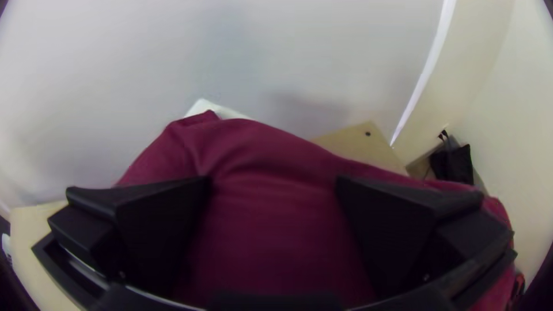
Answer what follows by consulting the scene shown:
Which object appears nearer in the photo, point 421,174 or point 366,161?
point 366,161

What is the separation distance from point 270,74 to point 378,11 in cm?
20.2

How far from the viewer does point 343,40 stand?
26.3cm

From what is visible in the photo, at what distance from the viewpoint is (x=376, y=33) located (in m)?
0.268

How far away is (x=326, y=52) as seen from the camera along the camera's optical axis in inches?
10.73

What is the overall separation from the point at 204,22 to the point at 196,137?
15.2 centimetres

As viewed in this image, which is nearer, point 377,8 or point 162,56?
point 162,56

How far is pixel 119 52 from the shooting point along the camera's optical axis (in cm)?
16.6

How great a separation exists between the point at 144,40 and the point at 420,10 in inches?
17.52

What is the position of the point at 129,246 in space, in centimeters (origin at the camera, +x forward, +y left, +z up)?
(4.1, 4.6, -3.6)

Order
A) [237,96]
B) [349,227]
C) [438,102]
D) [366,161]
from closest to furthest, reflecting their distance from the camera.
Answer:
1. [349,227]
2. [366,161]
3. [237,96]
4. [438,102]

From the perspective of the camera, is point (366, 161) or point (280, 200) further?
point (366, 161)

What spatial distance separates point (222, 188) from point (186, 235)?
0.032 metres

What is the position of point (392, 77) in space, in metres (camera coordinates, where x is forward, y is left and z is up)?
(0.358, -0.246, 0.116)

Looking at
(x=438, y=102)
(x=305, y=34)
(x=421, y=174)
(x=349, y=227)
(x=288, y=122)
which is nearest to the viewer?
(x=349, y=227)

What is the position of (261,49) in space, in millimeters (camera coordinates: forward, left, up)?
(239, 20, 107)

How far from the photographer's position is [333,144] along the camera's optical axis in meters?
0.233

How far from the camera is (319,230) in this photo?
0.279 ft

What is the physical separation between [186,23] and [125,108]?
15.3cm

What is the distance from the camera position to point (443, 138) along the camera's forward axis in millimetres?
976

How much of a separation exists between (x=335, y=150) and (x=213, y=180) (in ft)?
0.537

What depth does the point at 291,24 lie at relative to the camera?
224 millimetres

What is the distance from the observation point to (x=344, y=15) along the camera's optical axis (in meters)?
0.231
